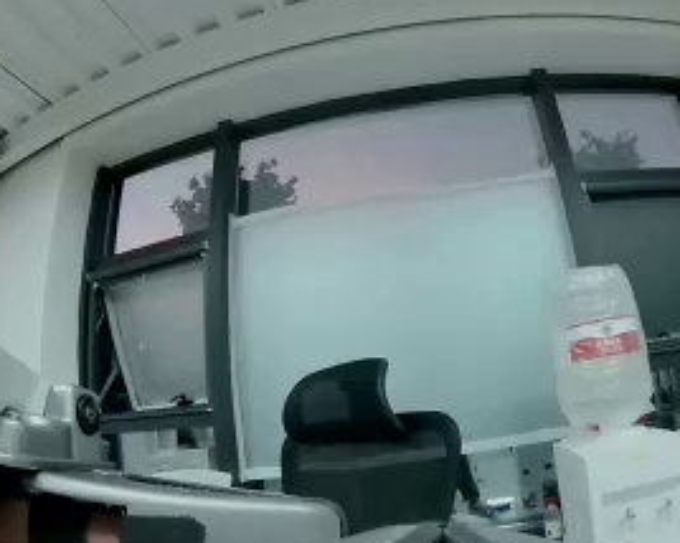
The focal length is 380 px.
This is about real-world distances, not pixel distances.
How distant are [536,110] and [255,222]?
1.538 metres

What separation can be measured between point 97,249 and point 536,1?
269.5 centimetres

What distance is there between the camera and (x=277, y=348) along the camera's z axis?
5.855 feet

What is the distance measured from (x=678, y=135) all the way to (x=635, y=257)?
2.852 feet

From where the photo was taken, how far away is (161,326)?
2.115m

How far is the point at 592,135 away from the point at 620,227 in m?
0.555

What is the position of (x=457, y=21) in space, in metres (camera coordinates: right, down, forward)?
(0.490, -1.209, 1.645)

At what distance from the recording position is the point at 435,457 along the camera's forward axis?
60.0cm

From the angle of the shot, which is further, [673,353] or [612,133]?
[612,133]

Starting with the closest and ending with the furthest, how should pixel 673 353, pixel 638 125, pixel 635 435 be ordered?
1. pixel 635 435
2. pixel 673 353
3. pixel 638 125

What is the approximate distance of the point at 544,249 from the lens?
5.099 ft

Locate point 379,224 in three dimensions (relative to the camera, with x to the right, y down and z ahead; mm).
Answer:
(179, -223, 1816)

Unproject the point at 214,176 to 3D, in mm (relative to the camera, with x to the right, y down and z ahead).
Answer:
(-660, -499, 2058)

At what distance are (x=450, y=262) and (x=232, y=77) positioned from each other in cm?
141.5

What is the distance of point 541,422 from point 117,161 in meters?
2.806

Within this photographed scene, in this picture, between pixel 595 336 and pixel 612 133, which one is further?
pixel 612 133

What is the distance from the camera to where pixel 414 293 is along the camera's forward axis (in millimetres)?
1671

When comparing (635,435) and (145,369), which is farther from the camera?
(145,369)

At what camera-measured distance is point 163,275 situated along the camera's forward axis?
2.172 m

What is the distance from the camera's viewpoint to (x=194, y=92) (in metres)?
1.963

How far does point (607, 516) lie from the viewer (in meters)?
0.638

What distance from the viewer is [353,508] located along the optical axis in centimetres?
63.3

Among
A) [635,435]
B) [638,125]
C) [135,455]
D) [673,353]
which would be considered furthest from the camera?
[135,455]
